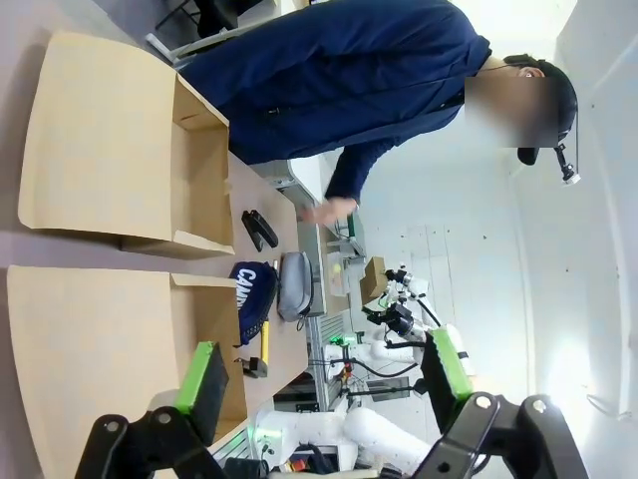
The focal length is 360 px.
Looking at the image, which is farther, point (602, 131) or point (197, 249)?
point (602, 131)

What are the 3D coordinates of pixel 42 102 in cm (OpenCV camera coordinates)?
(-27.0, -13.9, 25.9)

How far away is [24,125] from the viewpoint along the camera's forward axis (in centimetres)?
27.1

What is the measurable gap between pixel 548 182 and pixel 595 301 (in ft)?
3.907

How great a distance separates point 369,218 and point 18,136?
3.660 meters

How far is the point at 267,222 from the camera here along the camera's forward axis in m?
1.002

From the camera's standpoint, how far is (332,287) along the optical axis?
2185 millimetres

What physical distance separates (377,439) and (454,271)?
9.706 ft

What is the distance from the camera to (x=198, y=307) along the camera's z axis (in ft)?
1.935

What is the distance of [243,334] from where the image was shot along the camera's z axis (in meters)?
0.649

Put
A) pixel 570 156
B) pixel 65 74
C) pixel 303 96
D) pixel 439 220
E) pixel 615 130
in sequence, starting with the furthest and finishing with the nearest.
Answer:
pixel 439 220
pixel 570 156
pixel 615 130
pixel 303 96
pixel 65 74

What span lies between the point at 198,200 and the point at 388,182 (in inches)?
134.00

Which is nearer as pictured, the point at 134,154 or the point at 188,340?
the point at 134,154

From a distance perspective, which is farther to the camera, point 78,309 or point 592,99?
point 592,99

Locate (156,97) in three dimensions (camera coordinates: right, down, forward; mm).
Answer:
(-204, -185, 396)

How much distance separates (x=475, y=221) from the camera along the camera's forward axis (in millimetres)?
3580

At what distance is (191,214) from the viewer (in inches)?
23.69

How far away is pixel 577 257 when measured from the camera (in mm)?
2405

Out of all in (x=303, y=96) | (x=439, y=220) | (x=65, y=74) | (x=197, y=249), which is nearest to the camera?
(x=65, y=74)

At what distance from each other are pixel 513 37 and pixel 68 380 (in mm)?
3190

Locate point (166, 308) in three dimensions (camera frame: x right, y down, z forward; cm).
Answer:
(-17.4, 7.3, 38.5)

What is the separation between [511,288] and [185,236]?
372.3cm

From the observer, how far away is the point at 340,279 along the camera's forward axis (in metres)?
2.382
